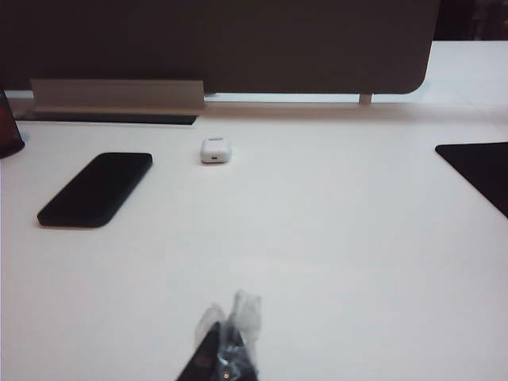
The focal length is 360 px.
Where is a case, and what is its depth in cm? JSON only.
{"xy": [215, 150], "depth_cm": 50.9}
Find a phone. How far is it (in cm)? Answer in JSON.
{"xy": [98, 190], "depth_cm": 44.1}
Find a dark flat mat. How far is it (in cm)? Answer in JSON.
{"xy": [480, 170], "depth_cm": 47.3}
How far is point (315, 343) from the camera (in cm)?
26.4
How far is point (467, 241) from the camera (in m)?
0.35
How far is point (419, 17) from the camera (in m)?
0.63
